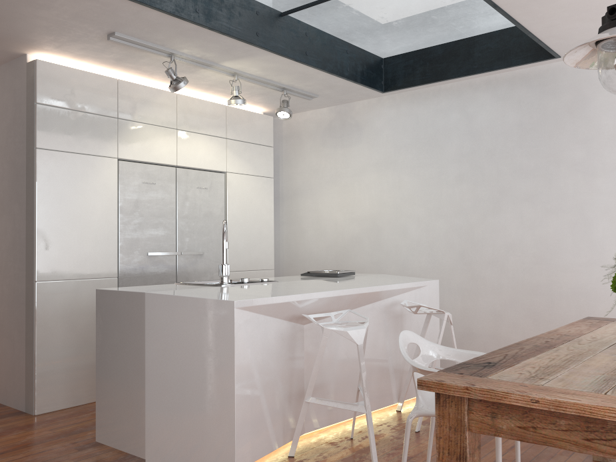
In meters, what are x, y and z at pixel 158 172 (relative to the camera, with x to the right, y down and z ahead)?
(-1.23, -0.48, 4.85)

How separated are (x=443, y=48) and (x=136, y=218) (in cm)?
285

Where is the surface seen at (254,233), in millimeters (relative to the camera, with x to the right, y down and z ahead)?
(-513, 29, 5688)

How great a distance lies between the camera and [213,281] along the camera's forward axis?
3978 mm

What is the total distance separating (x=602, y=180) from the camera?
423cm

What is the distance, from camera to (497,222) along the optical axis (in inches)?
185

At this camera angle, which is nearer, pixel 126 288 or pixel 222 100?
pixel 126 288

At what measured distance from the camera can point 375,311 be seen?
12.8 ft

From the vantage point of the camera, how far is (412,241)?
17.0ft

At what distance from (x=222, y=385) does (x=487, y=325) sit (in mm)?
2651

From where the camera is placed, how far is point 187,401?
293cm

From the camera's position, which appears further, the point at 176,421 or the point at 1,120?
the point at 1,120

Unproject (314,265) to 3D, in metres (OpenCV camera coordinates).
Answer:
(0.07, 0.35, 5.89)

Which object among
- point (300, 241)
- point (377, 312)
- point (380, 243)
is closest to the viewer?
point (377, 312)

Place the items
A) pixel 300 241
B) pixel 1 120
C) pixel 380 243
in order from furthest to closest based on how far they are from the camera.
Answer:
pixel 300 241 > pixel 380 243 > pixel 1 120

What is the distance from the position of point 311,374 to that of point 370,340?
0.83 metres

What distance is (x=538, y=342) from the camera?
2.38 m

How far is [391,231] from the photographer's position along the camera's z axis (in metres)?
5.33

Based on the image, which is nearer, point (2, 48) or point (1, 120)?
point (2, 48)

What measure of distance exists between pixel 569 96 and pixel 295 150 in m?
2.69

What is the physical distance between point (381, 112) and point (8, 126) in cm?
308

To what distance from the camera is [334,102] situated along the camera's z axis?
5.64m

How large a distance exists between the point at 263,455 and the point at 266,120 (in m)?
3.62
